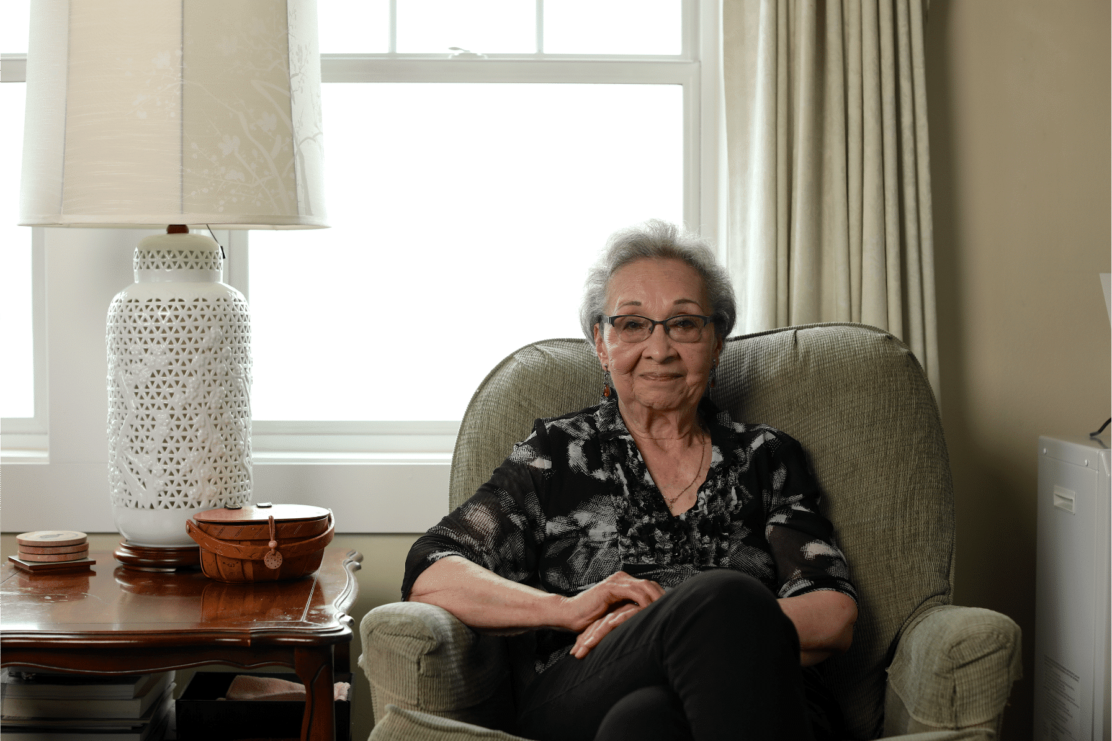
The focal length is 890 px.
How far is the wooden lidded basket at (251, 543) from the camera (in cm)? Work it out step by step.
Endpoints: (186, 531), (334, 522)
True span ≈ 26.4 cm
Span in pixels = √((334 − 186)² + (531 − 522)²) = 148 px
Distance = focal length × true span ÷ span in pixels = 890 × 26.4 ÷ 148 = 158.8 cm
